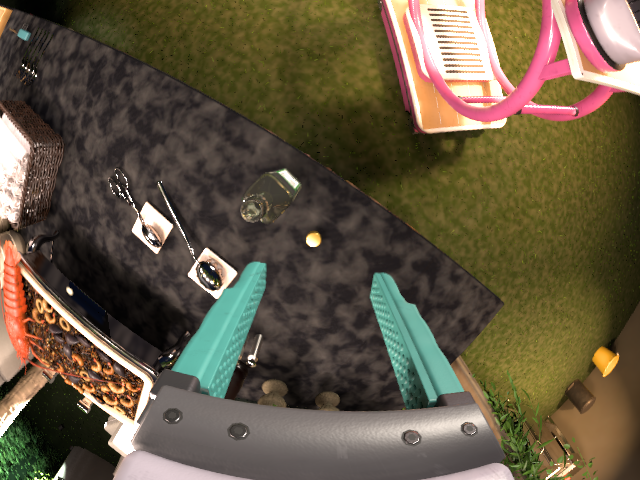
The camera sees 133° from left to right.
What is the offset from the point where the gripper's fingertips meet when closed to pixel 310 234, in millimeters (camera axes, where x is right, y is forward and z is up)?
(-20, 420, 36)

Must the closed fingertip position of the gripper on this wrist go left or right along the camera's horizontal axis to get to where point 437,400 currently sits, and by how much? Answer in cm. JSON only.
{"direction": "right", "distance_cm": 3.6}

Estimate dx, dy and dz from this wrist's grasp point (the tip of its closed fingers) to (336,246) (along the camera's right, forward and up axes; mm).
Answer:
(37, 449, 10)

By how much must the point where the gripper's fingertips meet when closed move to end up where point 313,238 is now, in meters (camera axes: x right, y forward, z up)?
(-0.013, 0.422, 0.028)

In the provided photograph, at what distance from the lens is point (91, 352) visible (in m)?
0.491

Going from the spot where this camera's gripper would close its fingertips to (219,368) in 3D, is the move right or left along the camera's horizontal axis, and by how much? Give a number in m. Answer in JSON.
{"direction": "left", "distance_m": 0.032}

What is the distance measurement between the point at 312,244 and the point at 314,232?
26 millimetres

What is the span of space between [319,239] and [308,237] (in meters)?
0.024

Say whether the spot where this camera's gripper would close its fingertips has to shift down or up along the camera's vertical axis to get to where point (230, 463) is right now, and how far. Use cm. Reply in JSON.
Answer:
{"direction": "down", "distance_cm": 1.7}

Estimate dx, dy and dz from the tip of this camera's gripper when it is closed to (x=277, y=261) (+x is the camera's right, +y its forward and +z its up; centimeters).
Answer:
(-9.7, 45.9, -2.4)

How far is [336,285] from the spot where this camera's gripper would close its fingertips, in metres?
0.485

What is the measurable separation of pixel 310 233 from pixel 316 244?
2.7 centimetres

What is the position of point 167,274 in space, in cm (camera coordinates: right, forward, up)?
(-39.3, 63.6, -8.9)

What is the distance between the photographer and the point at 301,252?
61.9 centimetres

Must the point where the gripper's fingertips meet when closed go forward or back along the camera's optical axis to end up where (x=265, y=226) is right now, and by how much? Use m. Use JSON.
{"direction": "forward", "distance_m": 0.435}

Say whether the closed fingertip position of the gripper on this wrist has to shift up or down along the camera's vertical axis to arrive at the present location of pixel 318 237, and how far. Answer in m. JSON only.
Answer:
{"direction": "up", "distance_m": 0.030}

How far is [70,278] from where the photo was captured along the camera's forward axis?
2.118ft

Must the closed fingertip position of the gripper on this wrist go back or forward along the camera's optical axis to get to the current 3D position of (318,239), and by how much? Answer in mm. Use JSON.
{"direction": "forward", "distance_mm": 423}

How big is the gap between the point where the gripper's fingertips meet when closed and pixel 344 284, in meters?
0.486

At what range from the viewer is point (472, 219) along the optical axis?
54.06 inches
